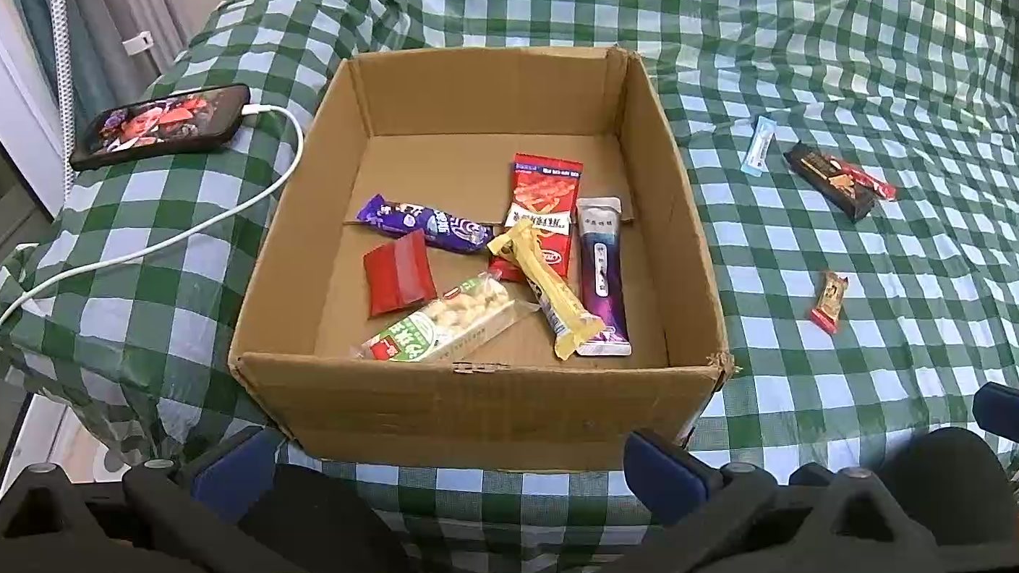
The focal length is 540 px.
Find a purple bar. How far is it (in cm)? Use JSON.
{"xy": [425, 226], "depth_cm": 44.7}
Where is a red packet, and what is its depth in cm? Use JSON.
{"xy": [400, 280], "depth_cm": 41.5}
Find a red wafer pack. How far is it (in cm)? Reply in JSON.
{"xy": [542, 213], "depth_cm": 45.6}
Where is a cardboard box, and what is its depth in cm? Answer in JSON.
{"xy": [479, 398], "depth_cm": 29.0}
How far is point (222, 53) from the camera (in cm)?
45.9
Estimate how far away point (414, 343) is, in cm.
37.0
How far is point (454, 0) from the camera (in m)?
0.673
